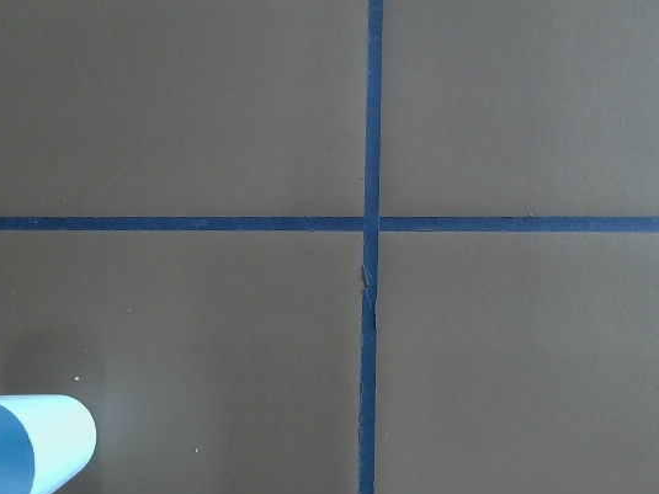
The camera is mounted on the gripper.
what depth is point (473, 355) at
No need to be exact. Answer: 37 cm
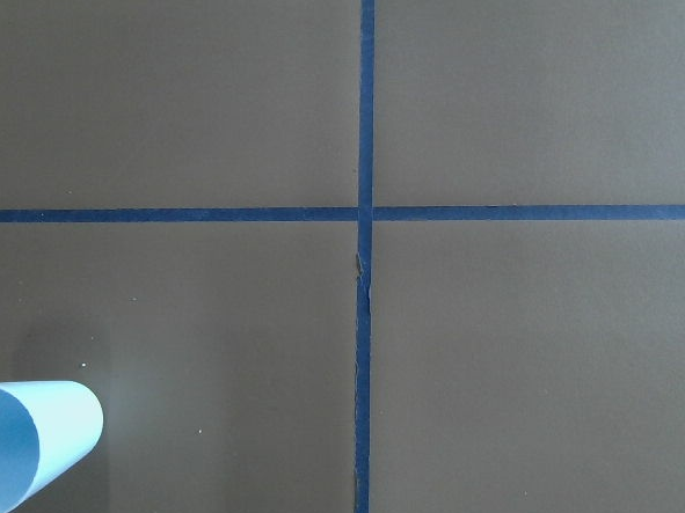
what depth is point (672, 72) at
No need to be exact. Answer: 37 cm
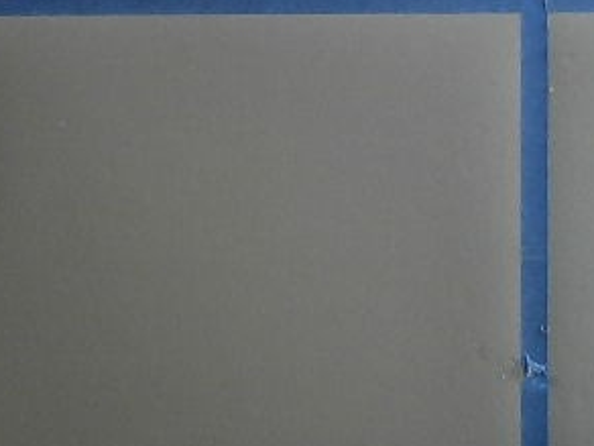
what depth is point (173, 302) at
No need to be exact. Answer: 35 cm
